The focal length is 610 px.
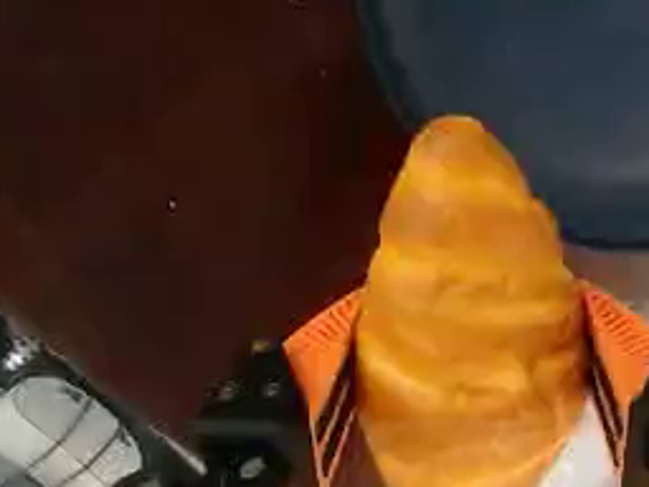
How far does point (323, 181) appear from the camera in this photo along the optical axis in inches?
11.45

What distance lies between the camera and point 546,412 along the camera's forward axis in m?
0.15

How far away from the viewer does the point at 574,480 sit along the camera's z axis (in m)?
0.32

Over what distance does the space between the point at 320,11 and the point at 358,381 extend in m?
0.18

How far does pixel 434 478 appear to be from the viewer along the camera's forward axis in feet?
0.52

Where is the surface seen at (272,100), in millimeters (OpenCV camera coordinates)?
(-22, -65, 283)

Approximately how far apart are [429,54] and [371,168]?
0.06 meters

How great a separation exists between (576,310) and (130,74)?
21.9 centimetres

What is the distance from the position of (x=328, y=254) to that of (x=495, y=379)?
16.0cm

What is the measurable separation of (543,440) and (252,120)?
0.634ft

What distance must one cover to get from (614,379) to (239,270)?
0.652 feet

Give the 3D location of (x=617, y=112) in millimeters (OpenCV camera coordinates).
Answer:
(140, -64, 268)

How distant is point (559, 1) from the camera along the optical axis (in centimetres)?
25.9

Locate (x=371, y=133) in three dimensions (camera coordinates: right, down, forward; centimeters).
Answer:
(2.2, -5.2, 28.3)

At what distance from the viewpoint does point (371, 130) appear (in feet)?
0.93

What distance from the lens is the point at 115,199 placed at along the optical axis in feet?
0.98

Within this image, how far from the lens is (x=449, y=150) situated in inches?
5.99

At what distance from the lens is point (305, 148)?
288mm
